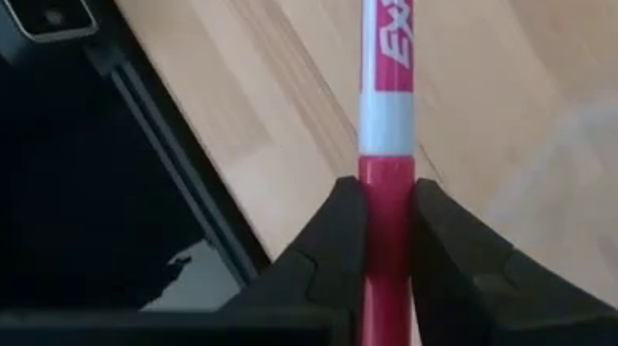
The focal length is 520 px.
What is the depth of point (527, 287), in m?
0.063
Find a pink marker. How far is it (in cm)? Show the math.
Location: (385, 80)
Edges: (360, 115), (412, 115)
Apparent span = 412 - 360 = 52 px
Actual span: about 1.0 cm
Depth = focal length * actual span / apparent span = 520 * 1.0 / 52 = 10.0 cm
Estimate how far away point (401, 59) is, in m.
0.101
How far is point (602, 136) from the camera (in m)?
0.213
